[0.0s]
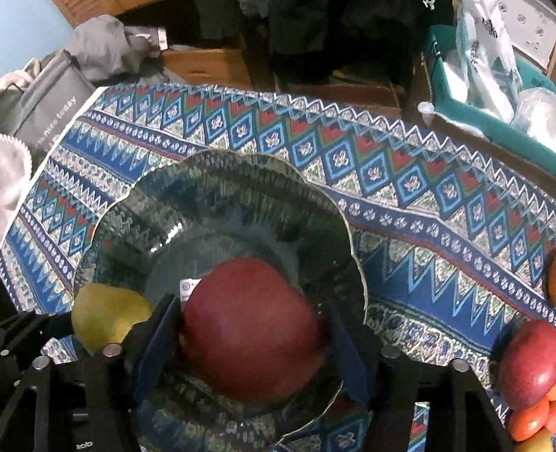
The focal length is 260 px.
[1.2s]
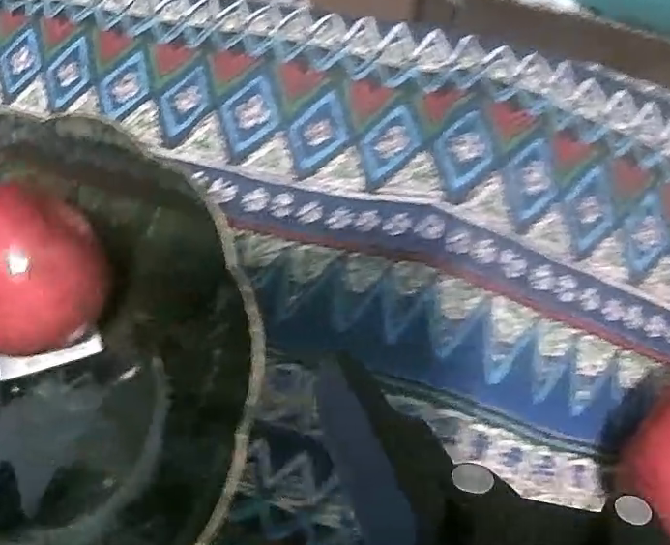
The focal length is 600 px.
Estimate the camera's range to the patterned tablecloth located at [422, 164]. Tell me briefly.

Maybe 259 mm.

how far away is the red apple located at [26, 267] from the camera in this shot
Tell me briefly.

204 mm.

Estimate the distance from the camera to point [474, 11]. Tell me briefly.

Somewhere near 412 mm.

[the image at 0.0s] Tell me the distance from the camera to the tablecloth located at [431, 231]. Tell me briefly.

Roughly 178 mm.

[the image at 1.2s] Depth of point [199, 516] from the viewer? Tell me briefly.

Point [199, 516] sits about 187 mm away.

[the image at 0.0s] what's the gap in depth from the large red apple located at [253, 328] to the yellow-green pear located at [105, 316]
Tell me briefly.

About 52 mm further away.

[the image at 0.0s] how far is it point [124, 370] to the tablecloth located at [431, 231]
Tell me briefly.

208 mm

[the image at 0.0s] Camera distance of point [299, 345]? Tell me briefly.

I'd estimate 85 mm.

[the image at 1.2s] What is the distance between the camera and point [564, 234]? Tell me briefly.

Approximately 261 mm.

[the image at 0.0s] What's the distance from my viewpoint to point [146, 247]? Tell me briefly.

It's about 233 mm away.

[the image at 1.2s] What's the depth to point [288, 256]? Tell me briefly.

Point [288, 256] sits about 262 mm away.

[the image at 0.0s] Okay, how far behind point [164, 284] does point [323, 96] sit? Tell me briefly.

Depth difference is 400 mm.

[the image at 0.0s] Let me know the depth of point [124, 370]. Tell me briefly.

It's roughly 61 mm from the lens.

